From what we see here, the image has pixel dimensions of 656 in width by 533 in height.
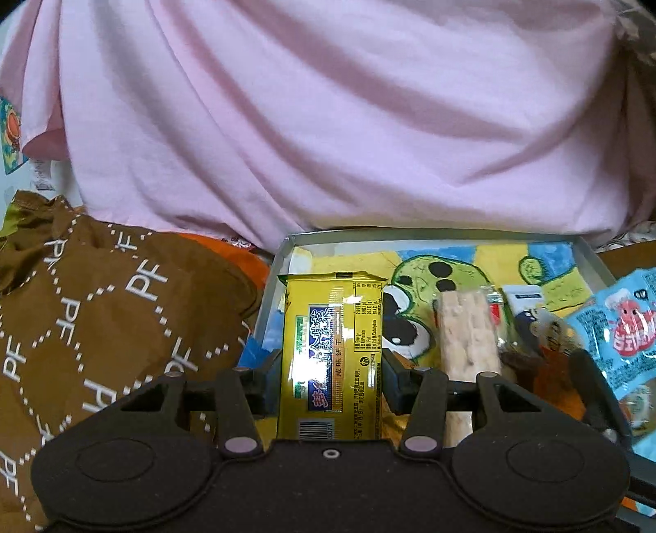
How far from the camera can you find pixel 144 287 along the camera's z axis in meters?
0.190

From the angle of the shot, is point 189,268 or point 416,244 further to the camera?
point 416,244

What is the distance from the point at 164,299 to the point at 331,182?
0.174 metres

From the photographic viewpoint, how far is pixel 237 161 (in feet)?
0.875

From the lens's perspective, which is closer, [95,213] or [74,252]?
[74,252]

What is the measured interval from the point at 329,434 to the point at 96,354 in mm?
158

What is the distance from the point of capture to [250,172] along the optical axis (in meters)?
0.274

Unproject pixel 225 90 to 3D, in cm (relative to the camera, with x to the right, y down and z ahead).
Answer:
(-10.4, -18.8, 24.6)

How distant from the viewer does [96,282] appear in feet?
0.574

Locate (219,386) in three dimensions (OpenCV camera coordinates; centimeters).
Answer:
(-3.4, 3.2, 8.5)

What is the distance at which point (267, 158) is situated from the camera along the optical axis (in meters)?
0.273

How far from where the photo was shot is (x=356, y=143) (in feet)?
0.853

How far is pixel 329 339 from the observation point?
5.41 inches

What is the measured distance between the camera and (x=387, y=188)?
26.5 cm

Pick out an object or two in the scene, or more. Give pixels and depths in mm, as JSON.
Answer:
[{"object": "cartoon-lined tray", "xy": [591, 256], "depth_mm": 253}, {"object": "yellow cracker packet", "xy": [332, 357], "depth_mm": 135}]

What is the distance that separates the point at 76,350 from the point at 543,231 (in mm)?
436

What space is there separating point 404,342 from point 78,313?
0.836ft
